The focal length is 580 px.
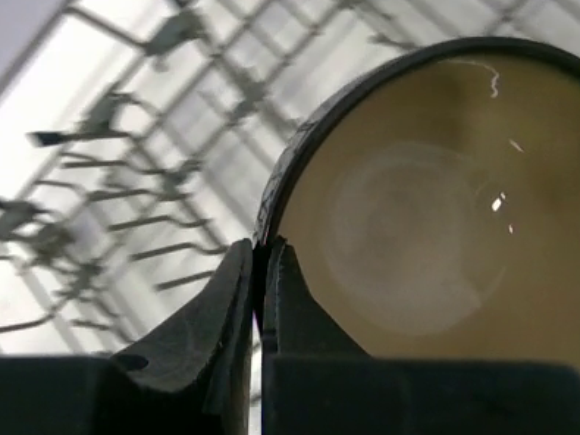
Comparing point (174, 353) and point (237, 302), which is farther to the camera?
point (237, 302)

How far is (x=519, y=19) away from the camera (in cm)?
37.1

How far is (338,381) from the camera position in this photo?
0.034 meters

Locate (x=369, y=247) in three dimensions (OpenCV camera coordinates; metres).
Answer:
(0.023, 0.009, 0.167)

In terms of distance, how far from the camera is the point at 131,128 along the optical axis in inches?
17.59

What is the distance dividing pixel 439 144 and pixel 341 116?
1.44 inches

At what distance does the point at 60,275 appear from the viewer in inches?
19.29

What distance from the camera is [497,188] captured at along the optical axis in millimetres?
168

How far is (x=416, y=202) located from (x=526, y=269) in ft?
0.130

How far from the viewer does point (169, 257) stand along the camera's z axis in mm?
453

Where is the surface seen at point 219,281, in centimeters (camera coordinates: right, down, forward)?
(-1.4, 1.3, 11.5)

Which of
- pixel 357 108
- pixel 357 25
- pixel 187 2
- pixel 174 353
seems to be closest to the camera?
pixel 174 353

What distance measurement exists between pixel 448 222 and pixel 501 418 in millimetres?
141

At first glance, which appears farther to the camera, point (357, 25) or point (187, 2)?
point (187, 2)

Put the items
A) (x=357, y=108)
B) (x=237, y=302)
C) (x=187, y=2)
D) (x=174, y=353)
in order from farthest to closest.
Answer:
(x=187, y=2), (x=357, y=108), (x=237, y=302), (x=174, y=353)

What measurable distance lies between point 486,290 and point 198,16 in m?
0.351

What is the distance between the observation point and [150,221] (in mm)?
445

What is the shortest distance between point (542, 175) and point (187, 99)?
1.065ft

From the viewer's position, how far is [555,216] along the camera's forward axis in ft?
0.552

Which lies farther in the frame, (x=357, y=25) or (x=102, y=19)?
(x=102, y=19)

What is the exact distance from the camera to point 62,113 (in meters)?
0.500

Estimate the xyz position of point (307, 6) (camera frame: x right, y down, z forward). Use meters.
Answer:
(0.013, -0.154, 0.415)

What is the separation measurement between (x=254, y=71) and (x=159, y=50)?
0.083 metres
